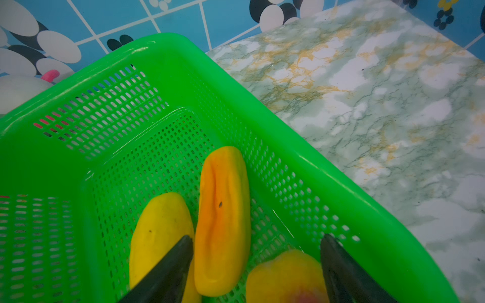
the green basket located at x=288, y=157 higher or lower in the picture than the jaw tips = higher
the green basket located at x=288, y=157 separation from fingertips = 5.4 cm
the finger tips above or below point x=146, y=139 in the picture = below
